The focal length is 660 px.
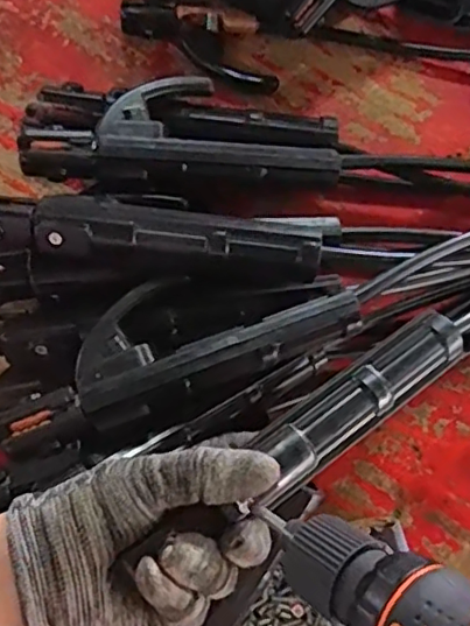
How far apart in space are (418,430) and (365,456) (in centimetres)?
4.1

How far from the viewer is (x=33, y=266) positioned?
1.258ft

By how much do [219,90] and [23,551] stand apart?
35.3 centimetres

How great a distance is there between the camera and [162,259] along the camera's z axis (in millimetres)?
371

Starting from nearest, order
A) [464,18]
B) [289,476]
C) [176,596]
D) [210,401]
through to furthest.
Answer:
[176,596]
[289,476]
[210,401]
[464,18]

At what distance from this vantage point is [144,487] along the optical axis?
0.28 metres

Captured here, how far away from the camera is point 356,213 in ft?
1.58

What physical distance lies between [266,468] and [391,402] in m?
0.09

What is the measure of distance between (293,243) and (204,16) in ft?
0.81

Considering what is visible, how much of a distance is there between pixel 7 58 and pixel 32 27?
1.36 inches

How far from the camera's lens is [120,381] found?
0.34 metres

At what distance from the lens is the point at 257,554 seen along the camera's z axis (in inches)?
11.27

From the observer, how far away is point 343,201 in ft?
1.59

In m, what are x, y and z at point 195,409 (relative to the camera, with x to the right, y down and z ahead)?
(-0.022, 0.053, 0.364)

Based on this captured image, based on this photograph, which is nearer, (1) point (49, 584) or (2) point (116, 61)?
(1) point (49, 584)

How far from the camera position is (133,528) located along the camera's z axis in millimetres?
276

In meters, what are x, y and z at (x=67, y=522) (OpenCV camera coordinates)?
(-0.069, 0.086, 0.273)

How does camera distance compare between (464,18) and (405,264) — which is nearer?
(405,264)

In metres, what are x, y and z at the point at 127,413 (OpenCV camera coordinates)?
(-0.055, 0.051, 0.339)

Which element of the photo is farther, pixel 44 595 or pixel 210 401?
pixel 210 401

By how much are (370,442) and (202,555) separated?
205 mm

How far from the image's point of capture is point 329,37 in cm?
52.8

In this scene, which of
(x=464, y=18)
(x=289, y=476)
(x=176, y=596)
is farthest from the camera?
(x=464, y=18)
